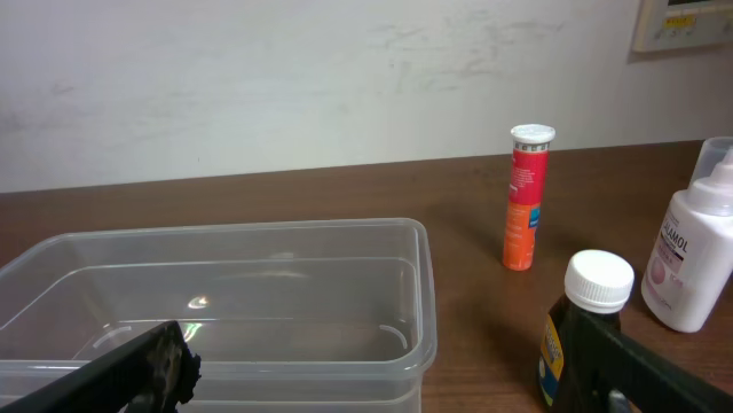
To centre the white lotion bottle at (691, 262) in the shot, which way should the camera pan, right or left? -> right
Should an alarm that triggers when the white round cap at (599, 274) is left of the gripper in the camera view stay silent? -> yes
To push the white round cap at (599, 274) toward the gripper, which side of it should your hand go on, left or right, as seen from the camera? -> right
